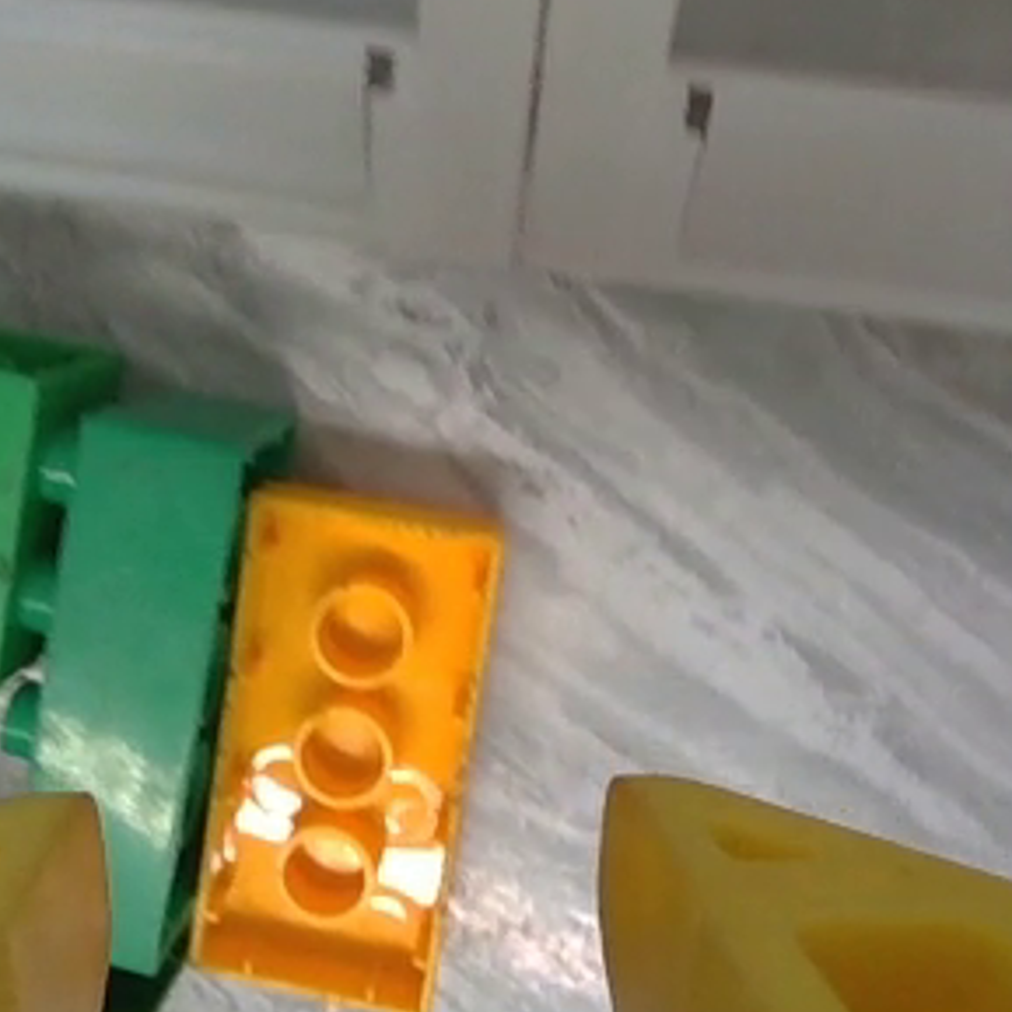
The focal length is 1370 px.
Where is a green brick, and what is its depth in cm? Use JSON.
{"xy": [145, 618], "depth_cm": 15.4}
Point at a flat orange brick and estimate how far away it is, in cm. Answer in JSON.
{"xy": [337, 740], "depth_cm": 17.6}
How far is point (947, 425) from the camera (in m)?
0.17
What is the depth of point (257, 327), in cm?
18.2
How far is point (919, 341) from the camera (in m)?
0.17
